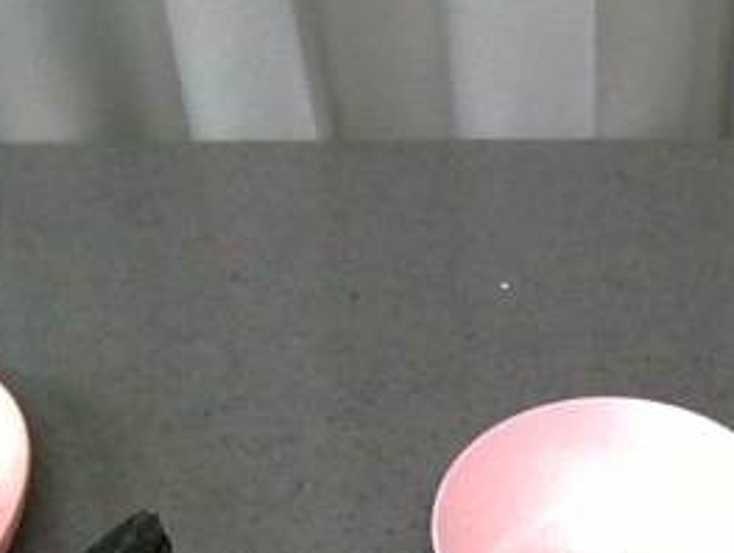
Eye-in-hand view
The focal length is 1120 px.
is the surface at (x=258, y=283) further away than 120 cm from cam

no

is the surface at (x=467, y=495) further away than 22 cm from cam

yes

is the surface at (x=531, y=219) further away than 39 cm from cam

yes

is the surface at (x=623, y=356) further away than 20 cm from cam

yes

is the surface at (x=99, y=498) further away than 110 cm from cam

no

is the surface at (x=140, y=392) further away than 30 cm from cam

yes

